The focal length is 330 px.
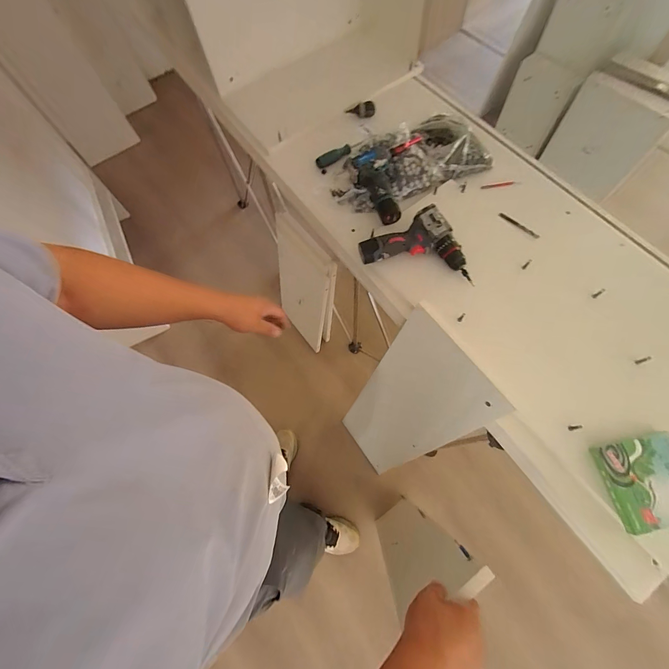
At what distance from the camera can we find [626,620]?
1.352 m

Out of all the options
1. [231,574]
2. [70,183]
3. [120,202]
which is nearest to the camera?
[231,574]

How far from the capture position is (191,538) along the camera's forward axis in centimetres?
26.0

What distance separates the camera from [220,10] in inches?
51.49

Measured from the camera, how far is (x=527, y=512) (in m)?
1.388

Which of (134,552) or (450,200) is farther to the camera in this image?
(450,200)

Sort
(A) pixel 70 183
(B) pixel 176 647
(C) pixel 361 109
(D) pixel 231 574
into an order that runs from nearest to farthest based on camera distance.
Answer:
1. (B) pixel 176 647
2. (D) pixel 231 574
3. (C) pixel 361 109
4. (A) pixel 70 183

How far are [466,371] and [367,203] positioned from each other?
1.758 ft

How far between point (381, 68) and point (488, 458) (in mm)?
1790

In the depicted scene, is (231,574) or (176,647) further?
(231,574)

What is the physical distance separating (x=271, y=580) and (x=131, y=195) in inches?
103.75

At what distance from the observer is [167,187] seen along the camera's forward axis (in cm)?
245.2

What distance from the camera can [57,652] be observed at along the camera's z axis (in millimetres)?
162

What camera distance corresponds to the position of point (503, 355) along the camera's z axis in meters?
0.736

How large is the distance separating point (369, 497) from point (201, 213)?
2142mm

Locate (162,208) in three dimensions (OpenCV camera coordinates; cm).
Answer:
(-123.9, -90.6, 237.1)

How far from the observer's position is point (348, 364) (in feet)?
5.461

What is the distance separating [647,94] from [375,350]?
1893mm

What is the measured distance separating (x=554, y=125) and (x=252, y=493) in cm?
282.8

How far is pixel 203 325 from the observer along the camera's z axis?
1658mm

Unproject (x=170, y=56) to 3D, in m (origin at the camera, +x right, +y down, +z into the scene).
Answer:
(-0.666, -1.127, 1.337)

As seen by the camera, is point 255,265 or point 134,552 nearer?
point 134,552

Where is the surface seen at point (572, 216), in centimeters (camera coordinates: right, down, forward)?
(65.6, -32.4, 91.0)
